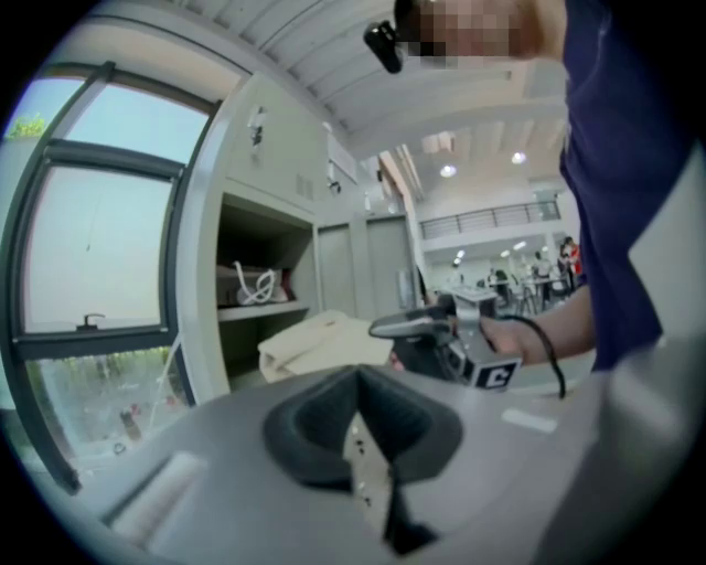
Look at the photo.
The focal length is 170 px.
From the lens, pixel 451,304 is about 206 mm away.
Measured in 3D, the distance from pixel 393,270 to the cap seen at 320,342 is 262 mm.
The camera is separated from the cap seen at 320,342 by 219 mm.
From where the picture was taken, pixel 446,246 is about 5652 mm away.
